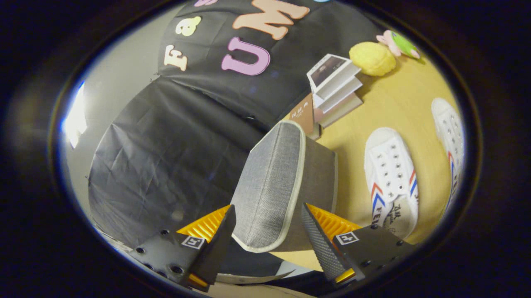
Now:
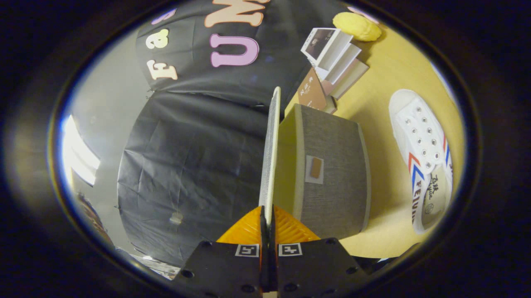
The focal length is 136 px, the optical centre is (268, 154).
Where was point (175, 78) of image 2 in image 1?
[183, 69]
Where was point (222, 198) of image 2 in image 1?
[189, 197]
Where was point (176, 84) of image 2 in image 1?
[182, 75]
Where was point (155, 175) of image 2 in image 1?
[132, 157]
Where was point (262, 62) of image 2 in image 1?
[267, 76]
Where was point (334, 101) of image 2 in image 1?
[321, 129]
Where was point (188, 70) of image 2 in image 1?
[198, 65]
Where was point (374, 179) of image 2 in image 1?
[338, 203]
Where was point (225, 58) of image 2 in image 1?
[235, 64]
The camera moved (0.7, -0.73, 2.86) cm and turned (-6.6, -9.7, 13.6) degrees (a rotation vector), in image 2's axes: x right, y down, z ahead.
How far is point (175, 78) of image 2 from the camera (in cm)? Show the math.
Match in image 1: (183, 69)
Lens distortion: too large to triangulate
Depth: about 71.2 cm
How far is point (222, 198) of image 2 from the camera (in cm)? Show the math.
Match in image 1: (189, 197)
Lens distortion: too large to triangulate
Depth: about 80.5 cm
